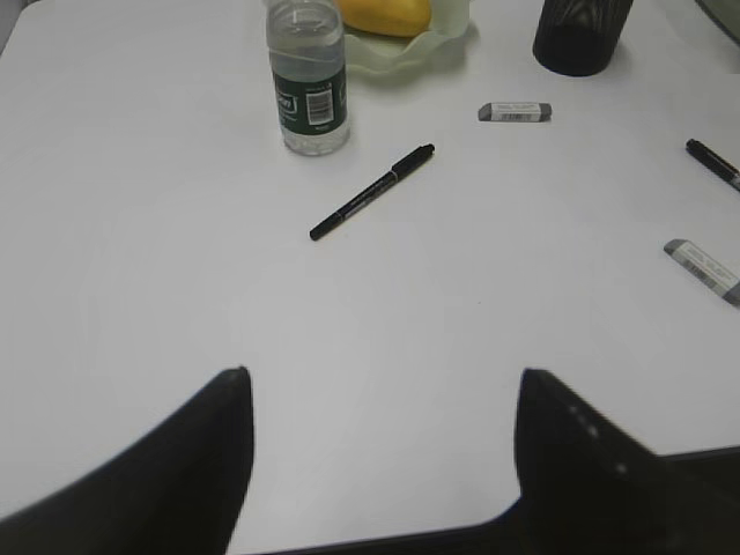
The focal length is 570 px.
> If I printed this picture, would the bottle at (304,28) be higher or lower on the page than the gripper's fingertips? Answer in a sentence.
In the picture, the bottle at (304,28) appears higher than the gripper's fingertips.
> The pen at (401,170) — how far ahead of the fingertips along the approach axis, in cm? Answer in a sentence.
Looking down the gripper's axis, the fingertips are behind the pen at (401,170) by 37.2 centimeters.
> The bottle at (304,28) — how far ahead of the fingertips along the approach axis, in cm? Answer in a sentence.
Looking down the gripper's axis, the fingertips are behind the bottle at (304,28) by 34.8 centimeters.
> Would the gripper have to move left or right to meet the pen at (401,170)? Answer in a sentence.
The pen at (401,170) is positioned to the gripper's right.
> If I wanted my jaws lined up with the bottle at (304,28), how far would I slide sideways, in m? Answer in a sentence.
To be in line with the bottle at (304,28), the fingertips should slide 0.053 meters left.
